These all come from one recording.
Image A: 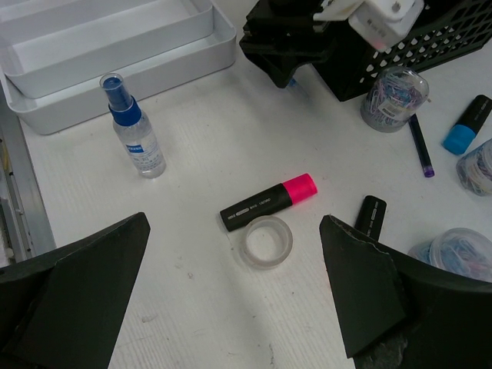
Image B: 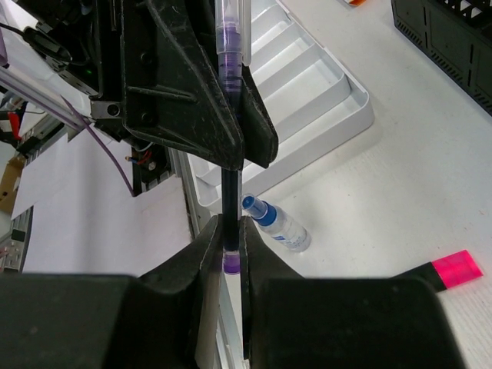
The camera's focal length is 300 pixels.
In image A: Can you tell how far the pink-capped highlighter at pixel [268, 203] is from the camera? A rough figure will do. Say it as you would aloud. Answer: thirty-one centimetres
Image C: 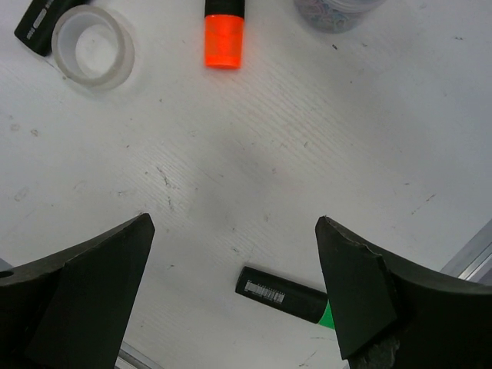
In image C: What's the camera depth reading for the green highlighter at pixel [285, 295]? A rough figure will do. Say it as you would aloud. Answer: twenty-five centimetres
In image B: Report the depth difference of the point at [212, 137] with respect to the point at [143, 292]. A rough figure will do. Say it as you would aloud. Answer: nine centimetres
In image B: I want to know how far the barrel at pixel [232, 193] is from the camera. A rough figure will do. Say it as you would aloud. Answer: fourteen centimetres
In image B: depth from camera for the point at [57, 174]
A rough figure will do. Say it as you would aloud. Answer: eighty-four centimetres
